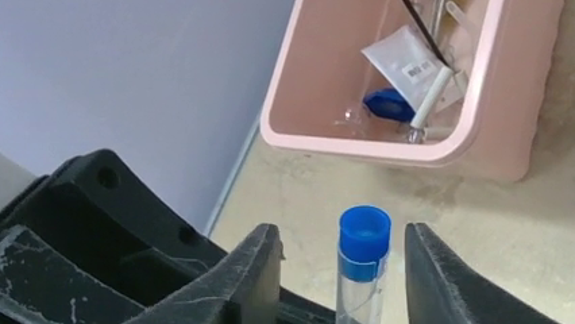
> If the robot grabbed at the view's centre and missed the white packet near (398, 56), which way should the next attempt move, left or right? Return JSON.
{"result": "right"}
> If two balls were rolled at equal speed straight from the camera, one to the blue-capped thin tube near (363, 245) and one to the white packet near (398, 56), which object would be hit later, the blue-capped thin tube or the white packet near (398, 56)? Return JSON.
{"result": "the white packet"}
> Would the white packet near (398, 56) need a longer hook than the blue-capped thin tube to pull it in to the camera? Return JSON.
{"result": "yes"}
